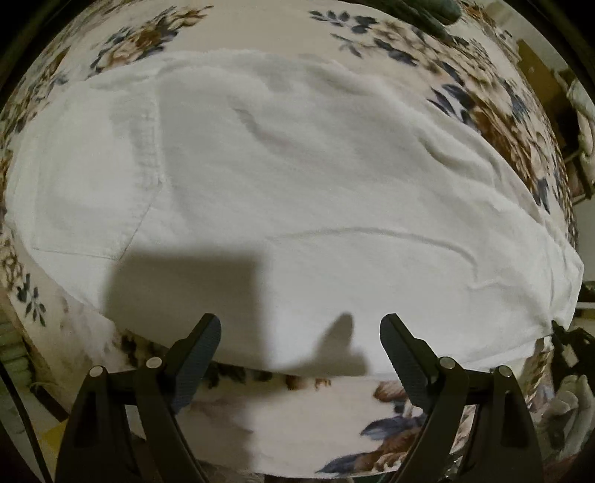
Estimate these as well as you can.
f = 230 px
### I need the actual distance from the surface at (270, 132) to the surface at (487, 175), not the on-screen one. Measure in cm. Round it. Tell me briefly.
23 centimeters or so.

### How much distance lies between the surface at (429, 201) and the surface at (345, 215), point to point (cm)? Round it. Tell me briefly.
I get 8 centimeters.

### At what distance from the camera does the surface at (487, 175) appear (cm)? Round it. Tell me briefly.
It's 18 centimeters away.

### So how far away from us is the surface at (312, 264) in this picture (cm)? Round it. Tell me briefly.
It's about 16 centimeters away.

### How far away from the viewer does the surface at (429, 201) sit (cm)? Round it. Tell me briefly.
17 centimeters.

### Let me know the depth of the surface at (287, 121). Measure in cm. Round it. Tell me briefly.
16 centimeters, roughly.

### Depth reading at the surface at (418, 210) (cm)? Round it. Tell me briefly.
Depth: 17 centimeters.

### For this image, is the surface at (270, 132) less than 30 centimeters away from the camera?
yes

